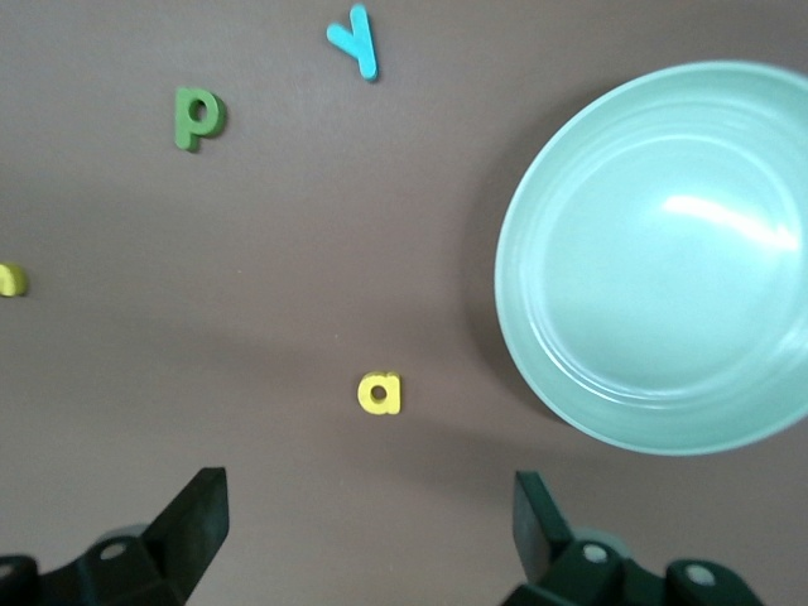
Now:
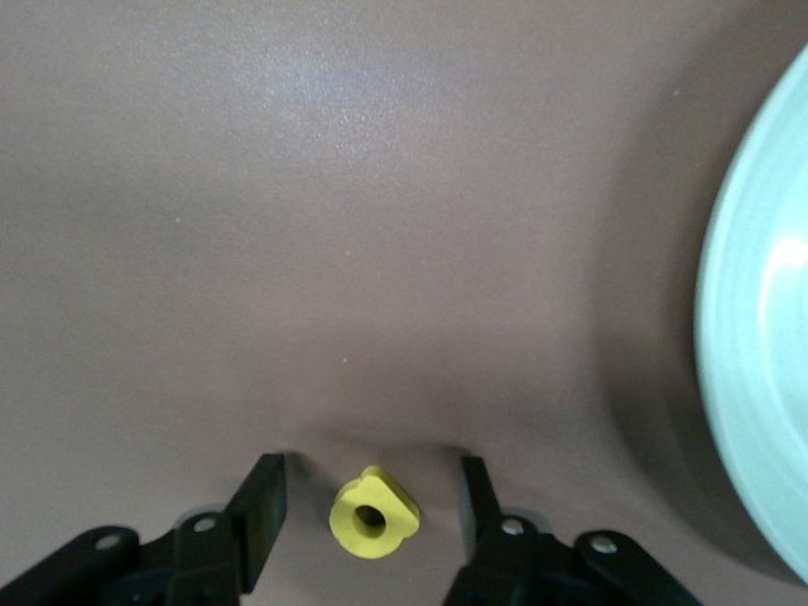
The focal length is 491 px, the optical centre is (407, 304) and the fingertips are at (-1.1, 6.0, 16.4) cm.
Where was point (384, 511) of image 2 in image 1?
[387, 388]
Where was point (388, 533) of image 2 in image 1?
[387, 400]
